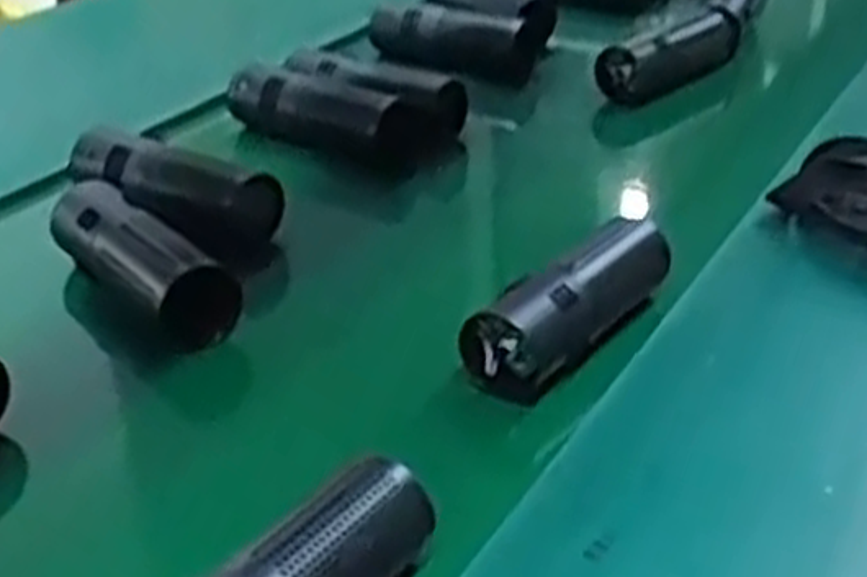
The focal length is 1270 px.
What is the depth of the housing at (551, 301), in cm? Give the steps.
Edges: (473, 382), (659, 229)
Physical size ≈ 15.3 cm
Size in the image = sqrt((659 - 473)^2 + (382 - 229)^2) = 241 px
Distance = focal length * physical size / size in the image = 1270 * 15.3 / 241 = 80.6 cm
